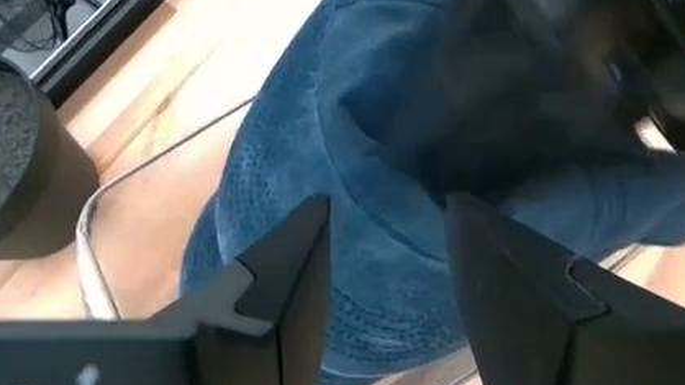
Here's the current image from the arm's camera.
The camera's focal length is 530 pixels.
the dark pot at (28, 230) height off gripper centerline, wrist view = down: 97 mm
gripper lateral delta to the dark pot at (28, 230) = left: 185 mm
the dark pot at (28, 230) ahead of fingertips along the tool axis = 158 mm
